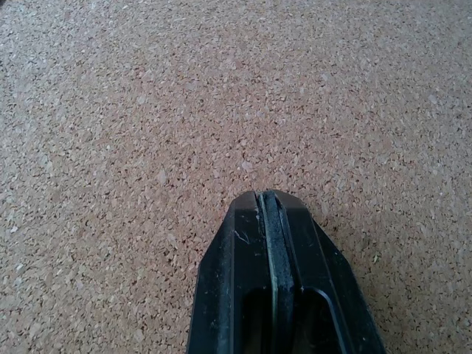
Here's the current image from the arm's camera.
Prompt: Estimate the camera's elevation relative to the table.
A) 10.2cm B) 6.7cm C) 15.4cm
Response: A) 10.2cm

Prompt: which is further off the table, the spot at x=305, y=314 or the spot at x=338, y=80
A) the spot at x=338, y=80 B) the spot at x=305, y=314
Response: B) the spot at x=305, y=314

